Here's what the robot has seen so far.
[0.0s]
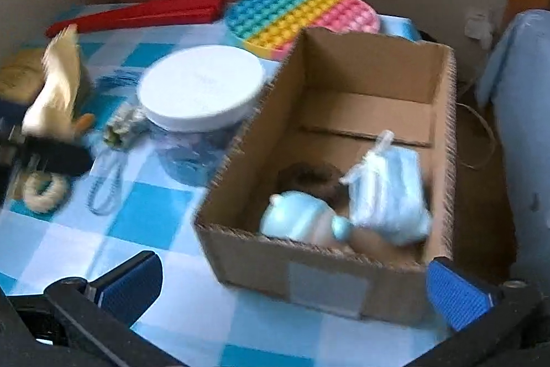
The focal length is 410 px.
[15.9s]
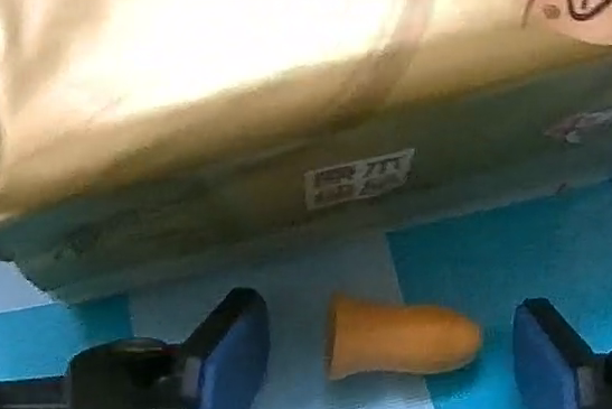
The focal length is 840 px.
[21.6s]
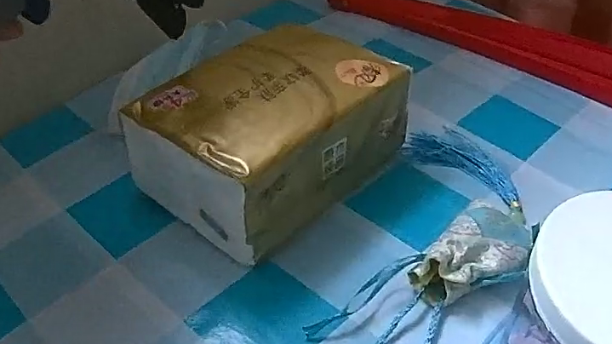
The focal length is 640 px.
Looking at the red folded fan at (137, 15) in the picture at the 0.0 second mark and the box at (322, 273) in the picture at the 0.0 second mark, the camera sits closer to the box.
